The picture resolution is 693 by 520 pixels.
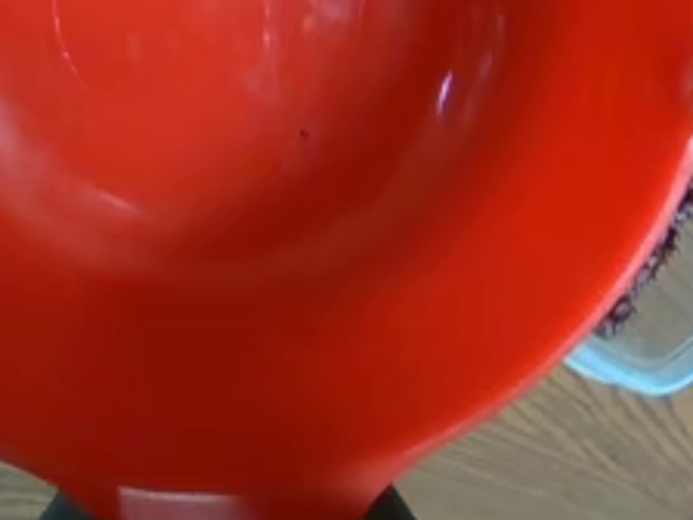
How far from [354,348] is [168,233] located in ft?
0.066

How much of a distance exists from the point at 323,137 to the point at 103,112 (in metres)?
0.020

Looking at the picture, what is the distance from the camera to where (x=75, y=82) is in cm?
8.8

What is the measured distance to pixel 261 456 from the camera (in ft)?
0.263

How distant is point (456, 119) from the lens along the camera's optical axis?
0.092m

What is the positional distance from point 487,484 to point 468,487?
15mm

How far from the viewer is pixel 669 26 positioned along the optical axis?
0.275 ft

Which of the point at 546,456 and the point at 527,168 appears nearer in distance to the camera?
the point at 527,168

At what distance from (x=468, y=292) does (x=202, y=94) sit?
29mm

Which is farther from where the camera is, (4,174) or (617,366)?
(617,366)

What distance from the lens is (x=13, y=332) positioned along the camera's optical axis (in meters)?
0.081

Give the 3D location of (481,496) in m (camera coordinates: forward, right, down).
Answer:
(0.559, 0.070, 0.124)

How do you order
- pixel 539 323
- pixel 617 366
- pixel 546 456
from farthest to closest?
pixel 546 456, pixel 617 366, pixel 539 323

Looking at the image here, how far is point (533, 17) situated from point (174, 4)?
3.2 centimetres

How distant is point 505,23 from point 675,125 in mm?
18

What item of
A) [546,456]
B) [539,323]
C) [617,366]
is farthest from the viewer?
[546,456]

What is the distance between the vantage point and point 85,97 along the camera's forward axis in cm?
8.8

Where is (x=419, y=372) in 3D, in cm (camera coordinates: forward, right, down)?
(8.5, 0.6, 0.9)

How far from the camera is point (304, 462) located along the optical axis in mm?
80

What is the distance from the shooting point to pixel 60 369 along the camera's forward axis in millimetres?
82

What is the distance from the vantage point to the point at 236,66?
91 millimetres

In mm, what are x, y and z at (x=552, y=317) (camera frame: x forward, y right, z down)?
(83, 16, 4)
